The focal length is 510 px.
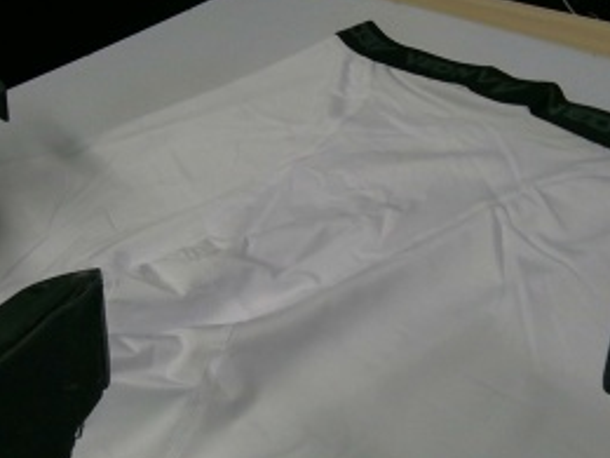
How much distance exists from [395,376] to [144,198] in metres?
0.210

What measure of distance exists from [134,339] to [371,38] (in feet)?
1.091

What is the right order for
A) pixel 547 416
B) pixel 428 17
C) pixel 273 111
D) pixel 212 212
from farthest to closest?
pixel 428 17 → pixel 273 111 → pixel 212 212 → pixel 547 416

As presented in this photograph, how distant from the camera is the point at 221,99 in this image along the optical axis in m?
0.419

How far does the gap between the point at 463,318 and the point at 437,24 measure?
0.319 metres

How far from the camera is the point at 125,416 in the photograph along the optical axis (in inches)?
8.78

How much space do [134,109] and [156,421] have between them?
295mm

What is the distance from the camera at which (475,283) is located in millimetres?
245

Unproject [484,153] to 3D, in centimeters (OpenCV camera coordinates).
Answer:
(10.9, -4.6, 31.3)

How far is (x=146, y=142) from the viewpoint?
1.285 ft

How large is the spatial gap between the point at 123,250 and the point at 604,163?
0.283m

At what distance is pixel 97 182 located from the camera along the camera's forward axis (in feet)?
1.202

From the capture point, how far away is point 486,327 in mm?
227

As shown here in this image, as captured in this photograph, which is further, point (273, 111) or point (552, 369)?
point (273, 111)

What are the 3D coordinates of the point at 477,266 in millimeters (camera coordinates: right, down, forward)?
(85, 19, 252)

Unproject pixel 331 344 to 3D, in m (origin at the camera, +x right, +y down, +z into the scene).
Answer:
(0.012, 0.052, 0.231)

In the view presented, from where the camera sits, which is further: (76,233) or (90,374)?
(76,233)

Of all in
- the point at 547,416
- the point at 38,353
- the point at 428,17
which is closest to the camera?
the point at 38,353

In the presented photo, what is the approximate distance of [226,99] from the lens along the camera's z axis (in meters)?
0.418

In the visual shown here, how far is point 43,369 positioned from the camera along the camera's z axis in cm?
6.8

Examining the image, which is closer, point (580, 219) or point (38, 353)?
point (38, 353)

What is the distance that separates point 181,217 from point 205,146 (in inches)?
2.96

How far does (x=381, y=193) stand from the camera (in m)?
0.303
